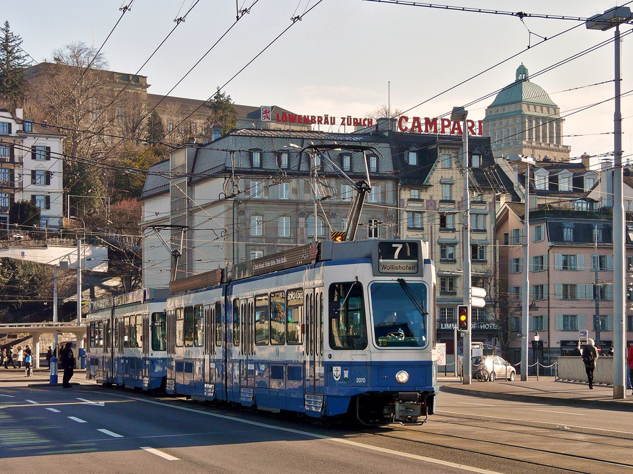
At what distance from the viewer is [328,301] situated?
17095mm

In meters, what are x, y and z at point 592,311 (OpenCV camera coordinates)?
(21.80, 5.92, 77.48)

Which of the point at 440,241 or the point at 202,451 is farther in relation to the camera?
the point at 440,241

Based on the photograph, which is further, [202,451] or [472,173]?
[472,173]

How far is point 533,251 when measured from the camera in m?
79.3

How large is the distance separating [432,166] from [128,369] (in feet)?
155

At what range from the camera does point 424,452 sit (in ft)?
43.9

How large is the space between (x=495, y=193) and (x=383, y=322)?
6097 cm

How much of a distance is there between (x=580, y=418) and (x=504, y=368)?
2799 cm

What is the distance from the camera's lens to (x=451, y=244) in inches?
3019

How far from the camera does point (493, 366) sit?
44757 mm

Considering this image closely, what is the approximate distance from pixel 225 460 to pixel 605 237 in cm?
7026

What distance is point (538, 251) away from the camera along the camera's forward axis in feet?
258

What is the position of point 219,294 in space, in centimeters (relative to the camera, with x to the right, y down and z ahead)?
(-234, 139, 2355)

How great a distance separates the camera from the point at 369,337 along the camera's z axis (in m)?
16.6

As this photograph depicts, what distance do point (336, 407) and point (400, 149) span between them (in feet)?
204

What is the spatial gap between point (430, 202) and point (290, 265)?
5842 cm

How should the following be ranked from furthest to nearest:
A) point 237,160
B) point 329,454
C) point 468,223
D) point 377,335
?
point 237,160, point 468,223, point 377,335, point 329,454

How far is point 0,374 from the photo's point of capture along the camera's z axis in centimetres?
5729

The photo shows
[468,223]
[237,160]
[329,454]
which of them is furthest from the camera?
[237,160]

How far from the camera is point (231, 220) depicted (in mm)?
70285

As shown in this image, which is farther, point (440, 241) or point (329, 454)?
point (440, 241)

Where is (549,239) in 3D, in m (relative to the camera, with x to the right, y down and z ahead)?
(18.37, 0.22, 77.27)
